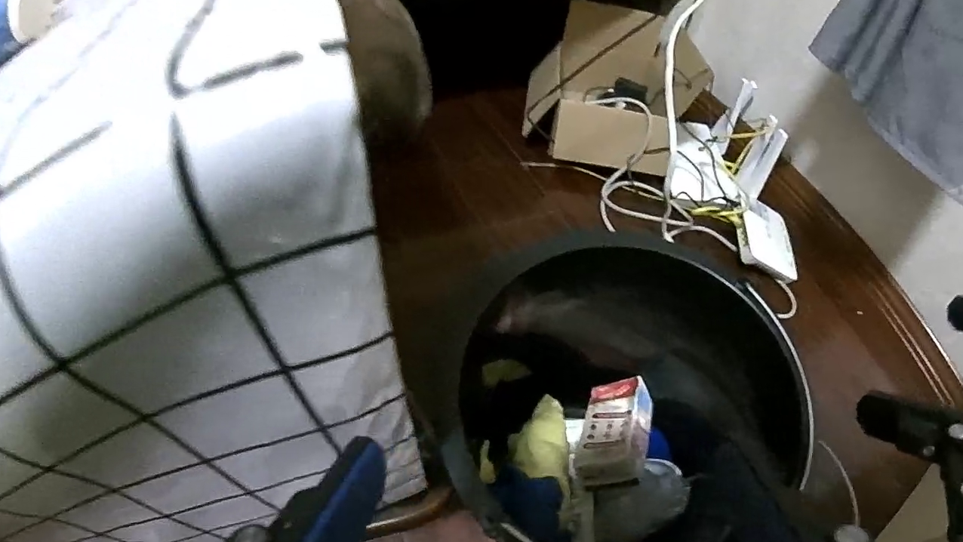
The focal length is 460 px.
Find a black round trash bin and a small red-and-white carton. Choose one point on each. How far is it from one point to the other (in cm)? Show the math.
Black round trash bin: at (777, 359), depth ≈ 29.5 cm
Small red-and-white carton: at (614, 427), depth ≈ 39.7 cm
Gap in the image plane ≈ 12.2 cm
Depth gap = 39.7 - 29.5 = 10.2 cm
Distance = √(gap in the image plane² + depth gap²) = √(12.2² + 10.2²) = 15.9 cm
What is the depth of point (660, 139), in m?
0.699
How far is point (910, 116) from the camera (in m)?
0.374
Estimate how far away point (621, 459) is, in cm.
37.0
